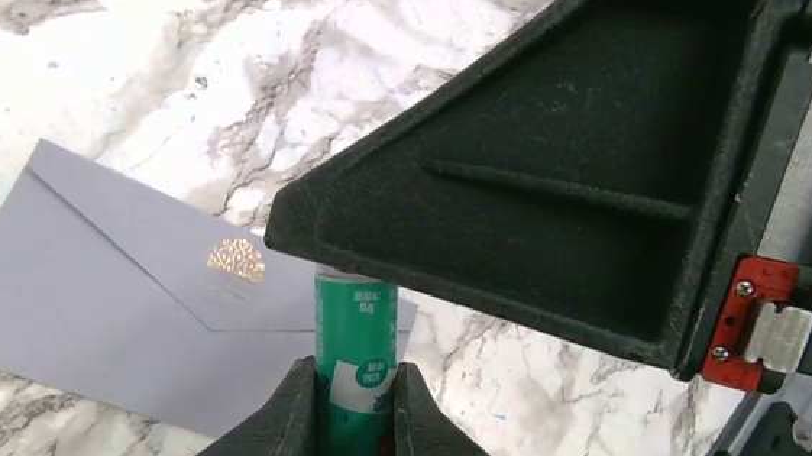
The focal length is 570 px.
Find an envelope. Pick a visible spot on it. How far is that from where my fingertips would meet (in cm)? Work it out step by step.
Where the fingertips would meet: pixel (359, 375), depth ≈ 14.9 cm
Envelope: pixel (102, 290), depth ≈ 27.7 cm
Forward = object depth − fingertip depth = 27.7 − 14.9 = 12.8 cm
Right of the fingertips ≈ -13.3 cm
Down from the fingertips ≈ -2.5 cm
Distance = √(forward² + right² + down²) = √(12.8² + (-13.3)² + (-2.5)²) = 18.6 cm
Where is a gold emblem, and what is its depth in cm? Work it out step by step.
Pixel: (233, 256)
Edge pixels: (213, 248), (263, 265)
Size in the image = √((263 − 213)² + (265 − 248)²) = 53 px
Physical size ≈ 2.9 cm
Depth = focal length × physical size / size in the image = 570 × 2.9 / 53 = 31.2 cm
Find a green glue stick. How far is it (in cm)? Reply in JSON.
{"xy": [356, 307], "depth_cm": 12.2}
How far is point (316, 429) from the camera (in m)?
0.097
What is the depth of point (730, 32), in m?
0.088
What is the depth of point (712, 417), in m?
0.465
